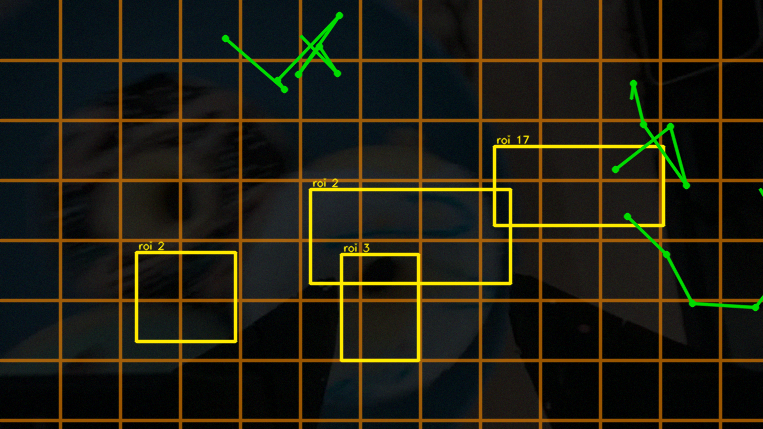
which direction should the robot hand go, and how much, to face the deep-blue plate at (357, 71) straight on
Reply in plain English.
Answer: 0.020 m left and 0.057 m up in the gripper's own frame.
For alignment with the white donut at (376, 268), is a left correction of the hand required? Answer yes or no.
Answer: Yes.
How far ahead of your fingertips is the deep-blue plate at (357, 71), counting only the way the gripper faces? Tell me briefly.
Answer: 0.045 m more.
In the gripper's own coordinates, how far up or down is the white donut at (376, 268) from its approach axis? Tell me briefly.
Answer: Approximately 0.003 m up.
